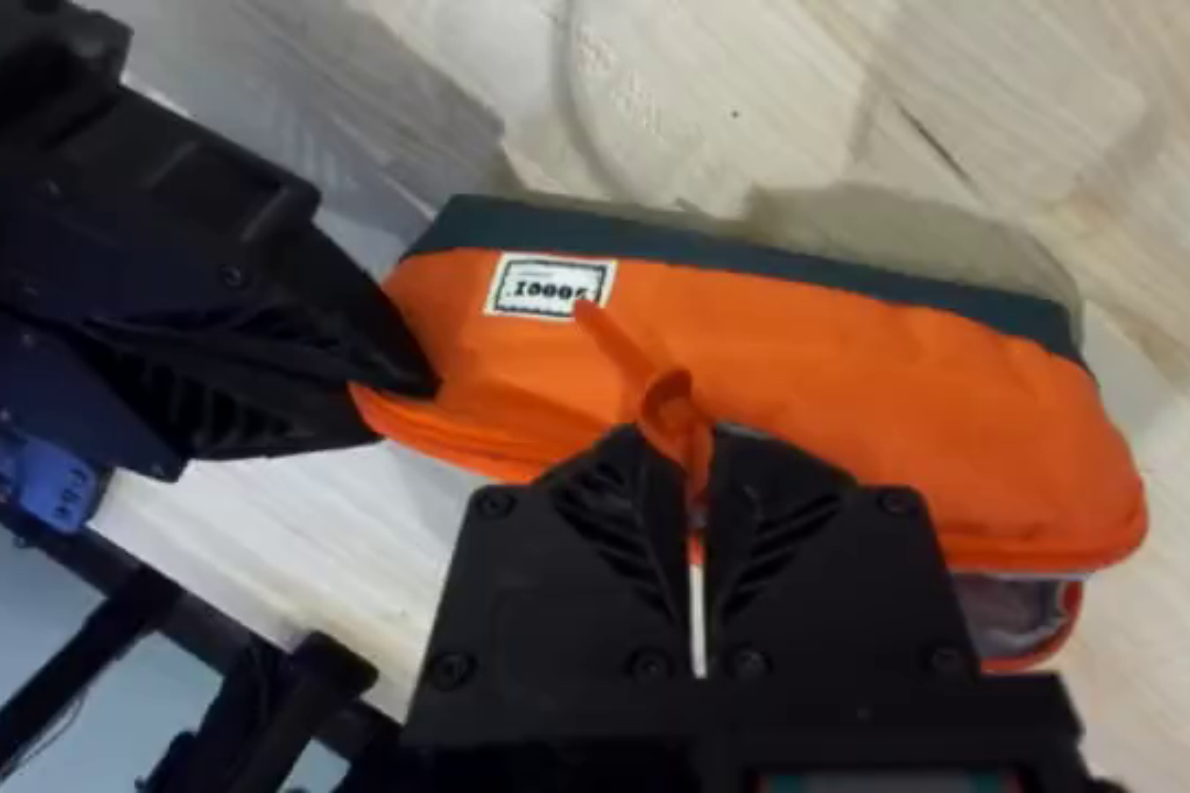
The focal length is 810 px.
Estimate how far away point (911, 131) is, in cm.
23.1
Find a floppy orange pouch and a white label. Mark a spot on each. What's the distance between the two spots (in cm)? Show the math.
Floppy orange pouch: pixel (585, 316), depth ≈ 21.7 cm
White label: pixel (541, 283), depth ≈ 23.7 cm
Difference across the image ≈ 1.9 cm
Depth difference = 23.7 − 21.7 = 2.0 cm
Total distance = √(difference across the image² + depth difference²) = √(1.9² + 2.0²) = 2.8 cm
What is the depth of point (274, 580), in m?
0.430
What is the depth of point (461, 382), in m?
0.230
